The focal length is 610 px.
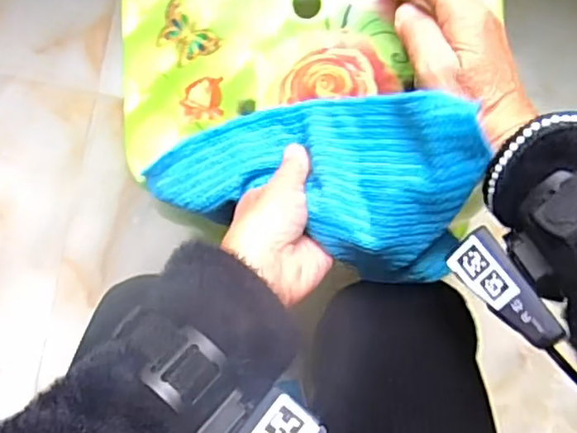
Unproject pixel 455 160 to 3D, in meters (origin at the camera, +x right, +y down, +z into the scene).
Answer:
(0.088, -0.029, 0.323)

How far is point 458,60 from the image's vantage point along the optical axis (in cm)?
32.5

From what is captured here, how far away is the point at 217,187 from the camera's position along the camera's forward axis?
42.7cm

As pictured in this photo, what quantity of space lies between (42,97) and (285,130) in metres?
0.64

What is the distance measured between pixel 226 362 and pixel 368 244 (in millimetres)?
120

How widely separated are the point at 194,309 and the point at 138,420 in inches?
2.39

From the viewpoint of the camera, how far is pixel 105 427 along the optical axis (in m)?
0.26

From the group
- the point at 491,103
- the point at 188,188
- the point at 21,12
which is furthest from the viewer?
the point at 21,12

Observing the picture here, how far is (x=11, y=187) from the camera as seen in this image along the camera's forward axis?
0.94m

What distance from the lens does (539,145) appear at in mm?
298

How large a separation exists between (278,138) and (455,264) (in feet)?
0.51

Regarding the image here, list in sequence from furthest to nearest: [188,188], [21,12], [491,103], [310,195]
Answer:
[21,12] → [188,188] → [310,195] → [491,103]

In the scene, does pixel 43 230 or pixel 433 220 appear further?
pixel 43 230

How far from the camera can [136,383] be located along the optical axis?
0.28 meters

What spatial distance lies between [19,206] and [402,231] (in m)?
0.75

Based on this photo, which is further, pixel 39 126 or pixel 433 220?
pixel 39 126

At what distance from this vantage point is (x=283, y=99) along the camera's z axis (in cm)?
43.1

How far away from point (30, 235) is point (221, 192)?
2.024 ft

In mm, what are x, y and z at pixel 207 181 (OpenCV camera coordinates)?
(-57, -25, 430)

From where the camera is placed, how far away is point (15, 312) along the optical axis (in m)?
0.92

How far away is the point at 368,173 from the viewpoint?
1.245 feet

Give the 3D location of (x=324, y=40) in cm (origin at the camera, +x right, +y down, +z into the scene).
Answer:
(2.5, -12.4, 43.1)
